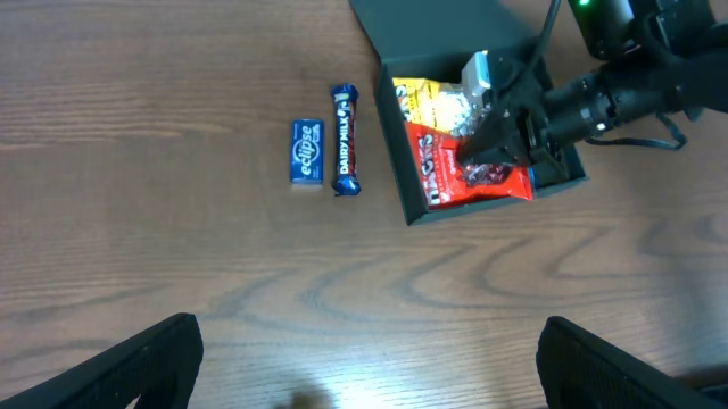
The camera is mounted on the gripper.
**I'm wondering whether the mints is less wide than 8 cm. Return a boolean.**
true

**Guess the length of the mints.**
8.1 cm.

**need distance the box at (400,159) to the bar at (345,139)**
Just about 7.2 cm.

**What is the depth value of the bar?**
44.7 cm or so.

